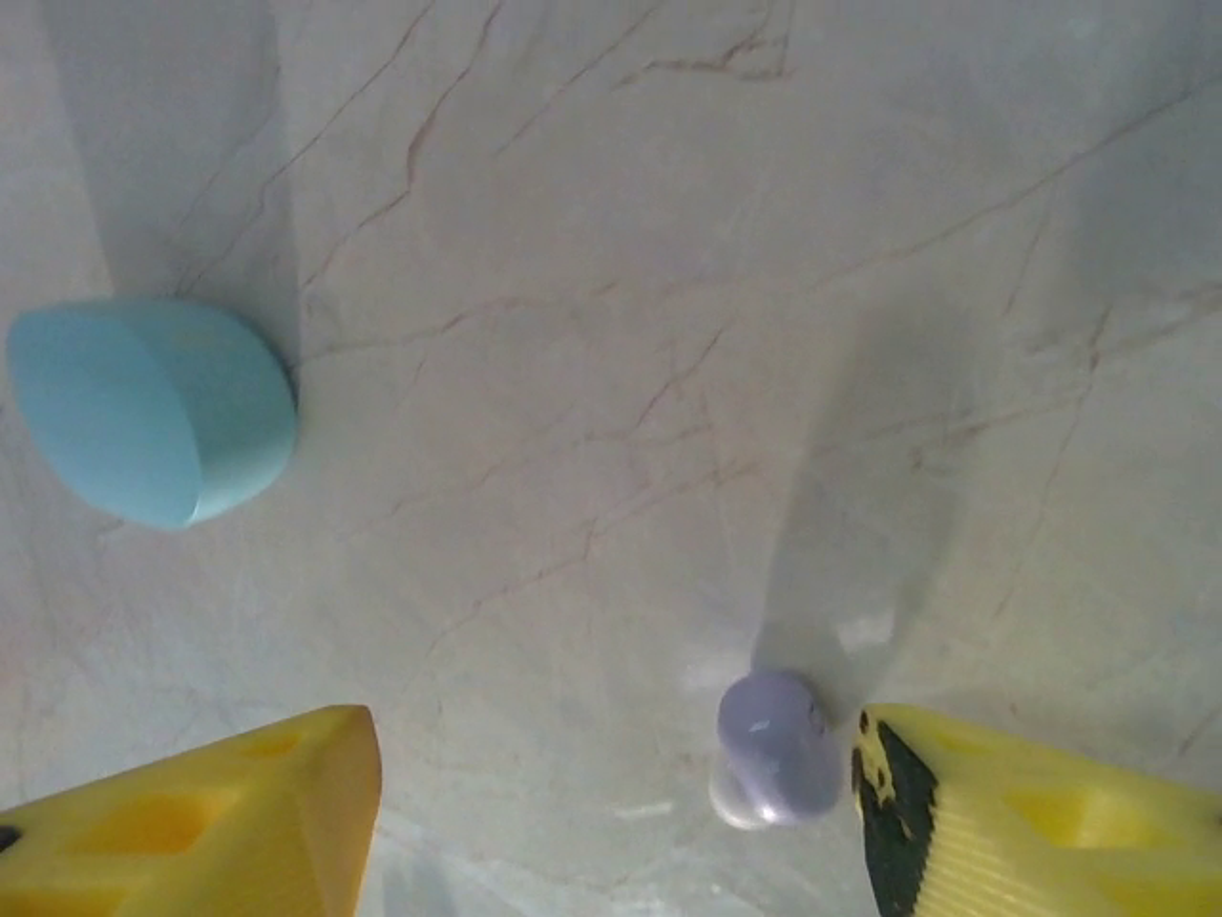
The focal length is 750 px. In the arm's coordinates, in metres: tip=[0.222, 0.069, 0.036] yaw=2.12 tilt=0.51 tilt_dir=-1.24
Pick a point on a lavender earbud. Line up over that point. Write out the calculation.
Lavender earbud: pixel (774, 751)
Going straight down, the gripper lands at: (700, 630)
Error right in the picture ≈ 0.015 m
Error up in the picture ≈ -0.009 m
Picture right, in the arm's axes = (cos(yaw), sin(yaw)) = (cos(2.12), sin(2.12)) = (-0.522, 0.853)
Picture up, in the arm's axes = (-sin(yaw), cos(yaw)) = (-0.853, -0.522)
Move = error right × picture right + error up × picture up = 0.015 × (-0.522, 0.853) + (-0.009) × (-0.853, -0.522) = (0.000, 0.017) m
Goal = tip + move = (0.222, 0.069) + (0.000, 0.017) = (0.222, 0.086) m
Length of the move = √(0.000² + 0.017²) = 0.017 m
Lined up before the move (within 0.02 m)? 0.017 < 0.02, so yes
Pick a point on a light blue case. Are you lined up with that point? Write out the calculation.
Light blue case: pixel (155, 409)
Going straight down, the gripper lands at: (700, 630)
Error right in the picture ≈ -0.088 m
Error up in the picture ≈ 0.031 m
Picture right, in the arm's axes = (cos(yaw), sin(yaw)) = (cos(2.12), sin(2.12)) = (-0.522, 0.853)
Picture up, in the arm's axes = (-sin(yaw), cos(yaw)) = (-0.853, -0.522)
Move = error right × picture right + error up × picture up = -0.088 × (-0.522, 0.853) + 0.031 × (-0.853, -0.522) = (0.019, -0.091) m
Goal = tip + move = (0.222, 0.069) + (0.019, -0.091) = (0.241, -0.022) m
Length of the move = √(0.019² + (-0.091)²) = 0.093 m
Lined up (within 0.02 m)? 0.093 ≥ 0.02, so no
